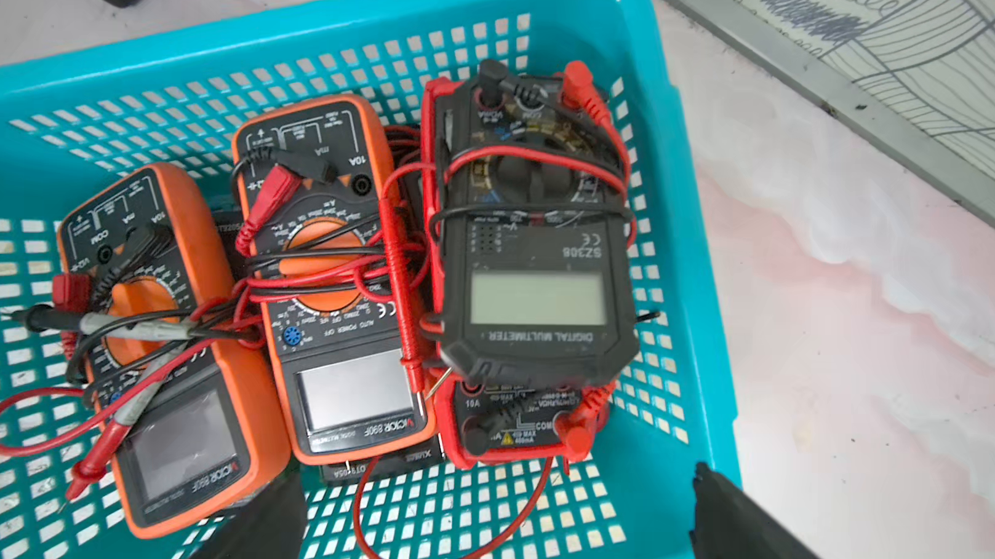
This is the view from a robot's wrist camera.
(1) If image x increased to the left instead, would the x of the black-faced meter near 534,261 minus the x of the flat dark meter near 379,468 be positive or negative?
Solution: negative
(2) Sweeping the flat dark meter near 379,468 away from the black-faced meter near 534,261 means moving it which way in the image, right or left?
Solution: left
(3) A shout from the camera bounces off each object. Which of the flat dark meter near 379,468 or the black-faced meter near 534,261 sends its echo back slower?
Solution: the flat dark meter
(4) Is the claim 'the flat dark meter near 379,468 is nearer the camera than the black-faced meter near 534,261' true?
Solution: no
